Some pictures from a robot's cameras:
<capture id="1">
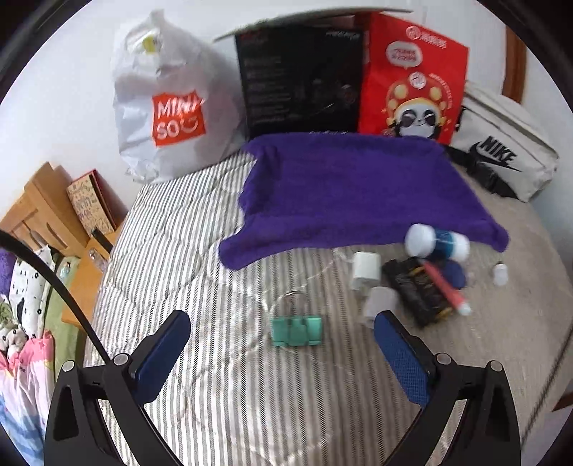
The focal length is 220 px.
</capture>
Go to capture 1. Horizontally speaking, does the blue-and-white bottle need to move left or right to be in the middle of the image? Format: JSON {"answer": "left"}
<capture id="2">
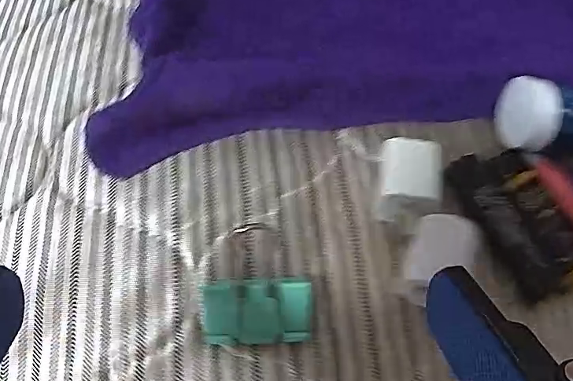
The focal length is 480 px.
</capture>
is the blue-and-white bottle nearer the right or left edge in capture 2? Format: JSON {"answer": "right"}
